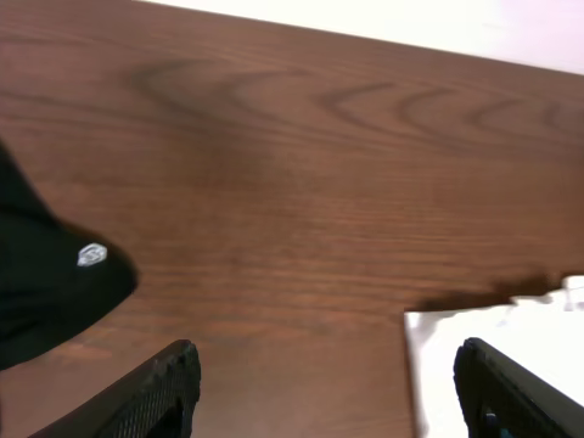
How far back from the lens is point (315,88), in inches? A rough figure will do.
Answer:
18 inches
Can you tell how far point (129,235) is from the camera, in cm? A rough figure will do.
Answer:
35 centimetres
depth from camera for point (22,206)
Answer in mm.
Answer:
327 millimetres
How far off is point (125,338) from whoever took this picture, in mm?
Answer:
320 millimetres
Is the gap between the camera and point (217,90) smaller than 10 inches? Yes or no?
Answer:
No
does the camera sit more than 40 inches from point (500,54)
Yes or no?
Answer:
No
